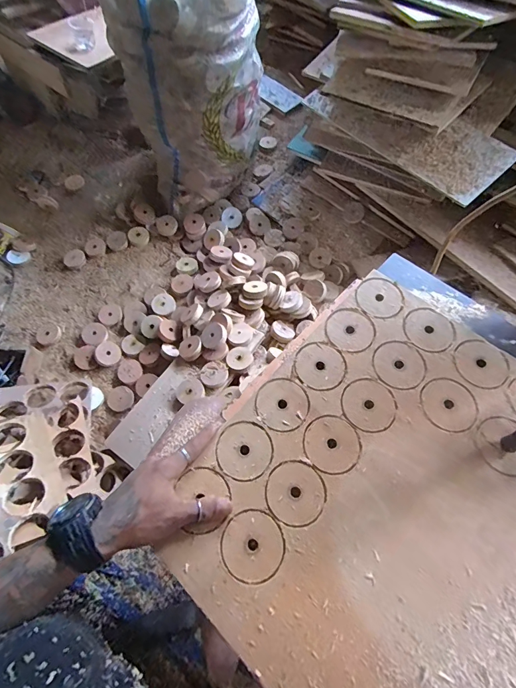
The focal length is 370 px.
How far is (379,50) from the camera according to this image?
1.02 meters

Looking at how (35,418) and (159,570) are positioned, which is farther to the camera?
(35,418)

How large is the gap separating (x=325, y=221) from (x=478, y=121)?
1.552 ft

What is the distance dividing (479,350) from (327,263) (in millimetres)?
684

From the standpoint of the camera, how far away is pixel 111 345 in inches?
40.10

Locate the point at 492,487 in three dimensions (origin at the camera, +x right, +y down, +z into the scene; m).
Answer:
(0.253, 0.155, 0.418)

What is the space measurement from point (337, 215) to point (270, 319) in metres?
0.44

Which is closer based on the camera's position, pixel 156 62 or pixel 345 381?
pixel 345 381

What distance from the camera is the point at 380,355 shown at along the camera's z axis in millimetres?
486

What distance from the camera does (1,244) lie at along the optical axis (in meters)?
1.21

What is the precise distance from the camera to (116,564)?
0.49m

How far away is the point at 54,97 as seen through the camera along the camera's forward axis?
5.319 ft

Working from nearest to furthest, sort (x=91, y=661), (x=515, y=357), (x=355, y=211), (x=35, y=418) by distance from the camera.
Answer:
1. (x=91, y=661)
2. (x=515, y=357)
3. (x=35, y=418)
4. (x=355, y=211)

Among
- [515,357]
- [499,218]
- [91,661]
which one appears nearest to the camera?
[91,661]

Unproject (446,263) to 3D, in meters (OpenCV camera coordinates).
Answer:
(0.518, -0.225, 1.041)

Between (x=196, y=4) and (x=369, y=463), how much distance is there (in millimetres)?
961

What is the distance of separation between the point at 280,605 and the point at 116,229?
1.22 m

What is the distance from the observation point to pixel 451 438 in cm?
44.0

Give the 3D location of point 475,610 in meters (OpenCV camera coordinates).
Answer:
(0.204, 0.249, 0.368)

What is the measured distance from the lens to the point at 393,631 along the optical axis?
36.1 centimetres

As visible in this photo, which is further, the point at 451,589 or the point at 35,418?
the point at 35,418

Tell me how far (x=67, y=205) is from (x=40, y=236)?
14.3 centimetres

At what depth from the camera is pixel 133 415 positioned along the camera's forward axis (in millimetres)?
872
